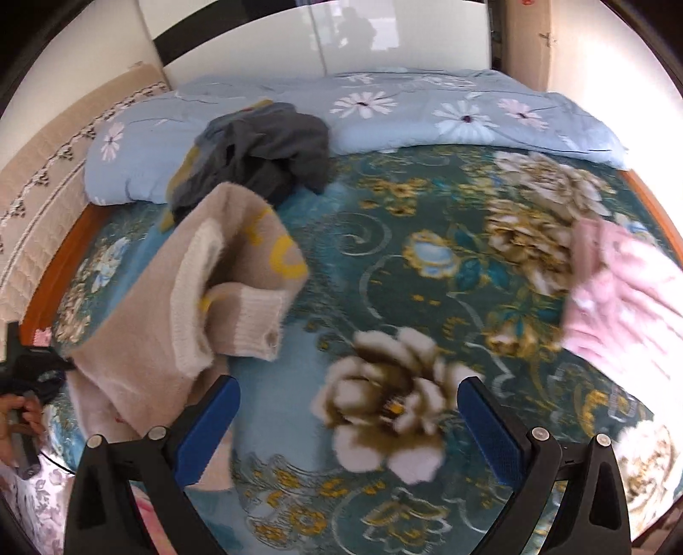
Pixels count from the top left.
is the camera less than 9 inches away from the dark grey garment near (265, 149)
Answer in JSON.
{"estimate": false}
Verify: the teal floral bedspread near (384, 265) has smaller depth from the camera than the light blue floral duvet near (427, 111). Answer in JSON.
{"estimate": true}
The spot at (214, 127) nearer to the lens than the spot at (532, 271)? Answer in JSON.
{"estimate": false}
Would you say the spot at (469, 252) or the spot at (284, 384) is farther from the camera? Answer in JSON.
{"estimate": "spot at (469, 252)"}
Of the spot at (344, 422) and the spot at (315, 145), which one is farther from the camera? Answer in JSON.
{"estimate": "spot at (315, 145)"}
